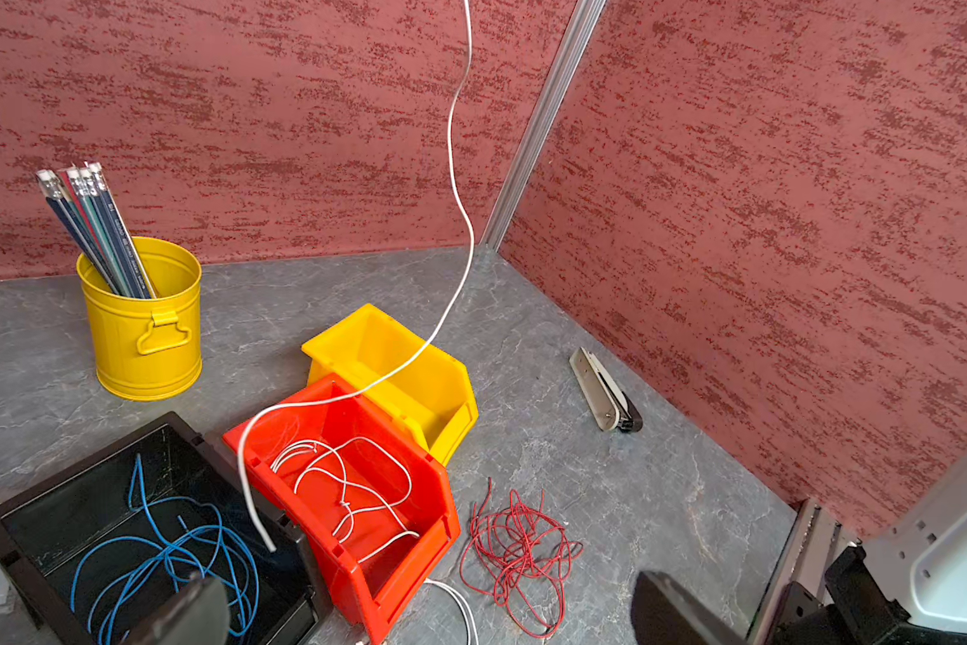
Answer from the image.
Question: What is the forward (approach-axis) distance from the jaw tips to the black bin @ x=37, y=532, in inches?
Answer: 5.2 in

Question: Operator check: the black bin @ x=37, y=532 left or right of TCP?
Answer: left

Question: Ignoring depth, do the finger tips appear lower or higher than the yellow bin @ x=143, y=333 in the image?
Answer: lower

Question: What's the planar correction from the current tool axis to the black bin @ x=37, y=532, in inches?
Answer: 9.8 in to the left and 5.1 in down

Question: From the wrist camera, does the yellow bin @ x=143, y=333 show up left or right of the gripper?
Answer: left

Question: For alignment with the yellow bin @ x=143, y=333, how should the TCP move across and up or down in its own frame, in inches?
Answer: 9.7 in to the left and 2.5 in down

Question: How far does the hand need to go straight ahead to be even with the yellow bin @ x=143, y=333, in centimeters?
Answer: 27.4 cm

